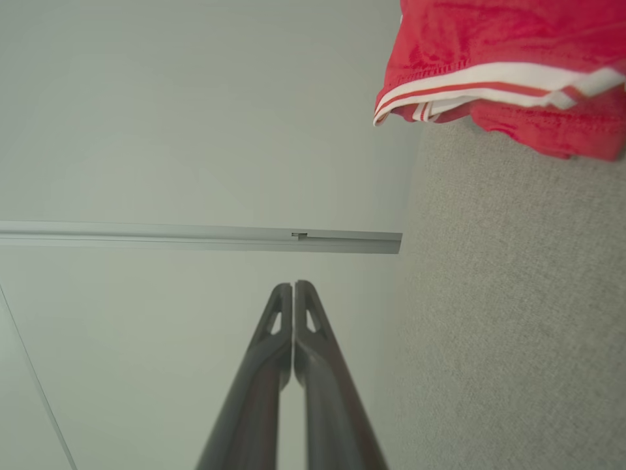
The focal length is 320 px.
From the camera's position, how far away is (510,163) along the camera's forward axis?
8.47 inches

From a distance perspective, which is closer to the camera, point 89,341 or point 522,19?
point 522,19

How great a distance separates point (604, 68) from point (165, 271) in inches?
31.80

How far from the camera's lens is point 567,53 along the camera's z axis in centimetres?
13.4

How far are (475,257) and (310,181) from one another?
48.8 centimetres

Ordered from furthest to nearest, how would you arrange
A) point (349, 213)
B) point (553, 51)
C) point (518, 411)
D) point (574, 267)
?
point (349, 213)
point (518, 411)
point (574, 267)
point (553, 51)

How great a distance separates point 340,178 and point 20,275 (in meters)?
0.823

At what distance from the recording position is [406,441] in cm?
34.0

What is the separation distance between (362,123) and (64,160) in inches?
24.43

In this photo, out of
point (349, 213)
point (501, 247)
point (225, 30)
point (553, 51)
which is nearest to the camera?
point (553, 51)

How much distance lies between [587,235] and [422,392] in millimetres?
215

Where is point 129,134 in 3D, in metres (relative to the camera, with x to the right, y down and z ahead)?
(-0.373, -0.205, 0.634)

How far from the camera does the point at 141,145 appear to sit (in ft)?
2.110

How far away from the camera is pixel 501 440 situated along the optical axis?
196 mm

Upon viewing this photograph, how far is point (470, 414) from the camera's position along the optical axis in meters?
0.230

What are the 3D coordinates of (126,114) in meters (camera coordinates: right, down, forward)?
(-0.371, -0.238, 0.620)

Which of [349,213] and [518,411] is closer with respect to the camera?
[518,411]

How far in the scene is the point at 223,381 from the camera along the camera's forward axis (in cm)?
87.6

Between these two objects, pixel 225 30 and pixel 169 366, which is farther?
pixel 169 366

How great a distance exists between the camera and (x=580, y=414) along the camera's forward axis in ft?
0.489

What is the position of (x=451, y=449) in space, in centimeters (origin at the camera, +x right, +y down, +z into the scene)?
(11.0, 17.0, 25.0)

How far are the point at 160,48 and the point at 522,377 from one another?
70.8 centimetres

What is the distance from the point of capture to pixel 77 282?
2.470ft
